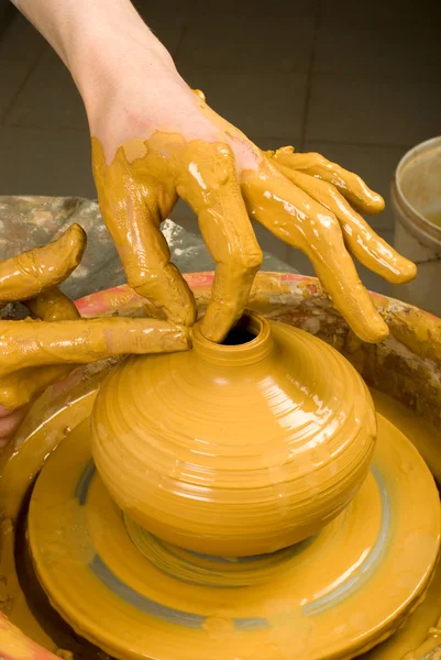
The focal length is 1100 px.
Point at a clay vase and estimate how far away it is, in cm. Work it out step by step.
Pixel: (234, 439)
Opposite edges: (94, 457), (375, 421)
Size in pixels = sqrt((375 - 94)^2 + (457 - 421)^2) = 283 px
Actual size ≈ 14.5 cm
Distance from the camera = focal length * actual size / size in pixels = 1100 * 14.5 / 283 = 56.4 cm
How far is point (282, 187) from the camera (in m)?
0.562
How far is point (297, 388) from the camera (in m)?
0.573
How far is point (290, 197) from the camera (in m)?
0.555
